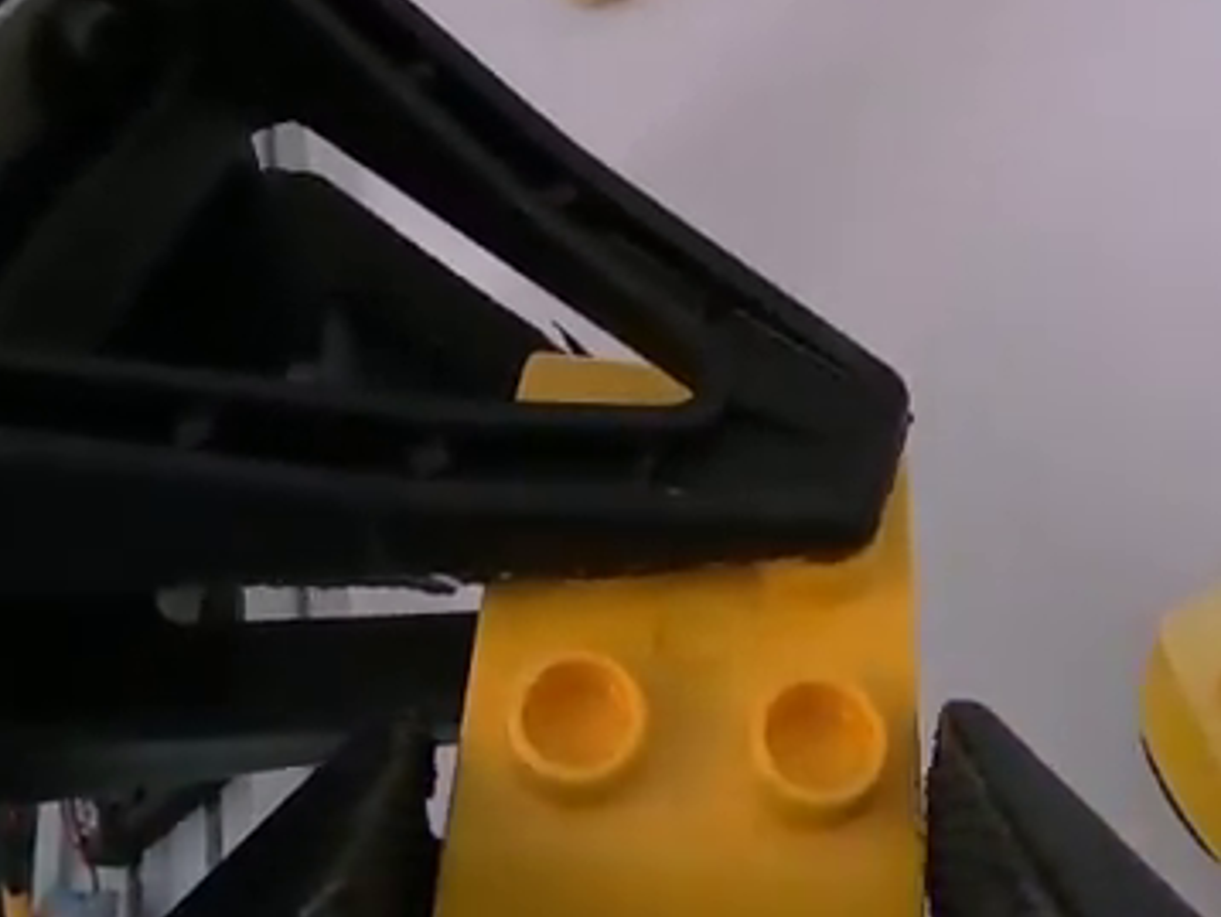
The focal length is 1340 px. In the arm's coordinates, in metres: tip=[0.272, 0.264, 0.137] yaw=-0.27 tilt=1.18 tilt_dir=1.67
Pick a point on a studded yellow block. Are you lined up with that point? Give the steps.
Studded yellow block: at (690, 819)
Spot straight below the gripper: (682, 782)
Offset right in the image ≈ 0.008 m
Offset up in the image ≈ -0.005 m
Image right, in the arm's axes = (cos(yaw), sin(yaw)) = (cos(-0.27), sin(-0.27)) = (0.964, -0.267)
Image up, in the arm's axes = (-sin(yaw), cos(yaw)) = (0.267, 0.964)
Move = offset right × image right + offset up × image up = 0.008 × (0.964, -0.267) + (-0.005) × (0.267, 0.964) = (0.006, -0.007) m
New position = tip + move = (0.272, 0.264) + (0.006, -0.007) = (0.278, 0.257) m
Distance to move = √(0.006² + (-0.007)²) = 0.009 m
Lined up (within 0.02 m)? 0.009 < 0.02, so yes
